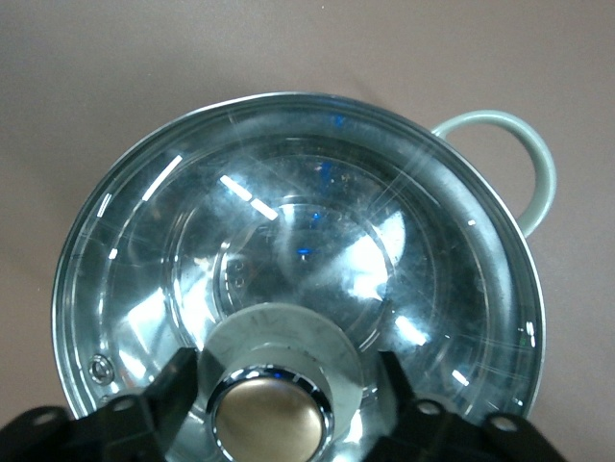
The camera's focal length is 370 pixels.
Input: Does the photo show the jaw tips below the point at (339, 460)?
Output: no
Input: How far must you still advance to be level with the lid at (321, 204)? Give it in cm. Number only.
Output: 7.7
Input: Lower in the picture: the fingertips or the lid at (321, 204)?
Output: the fingertips
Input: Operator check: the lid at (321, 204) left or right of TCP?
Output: right
